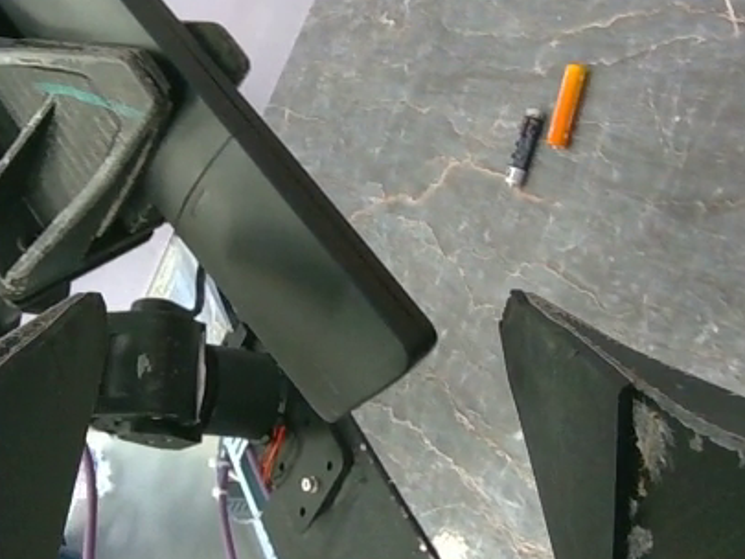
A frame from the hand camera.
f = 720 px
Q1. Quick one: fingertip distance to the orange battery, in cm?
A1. My estimate: 27.3 cm.

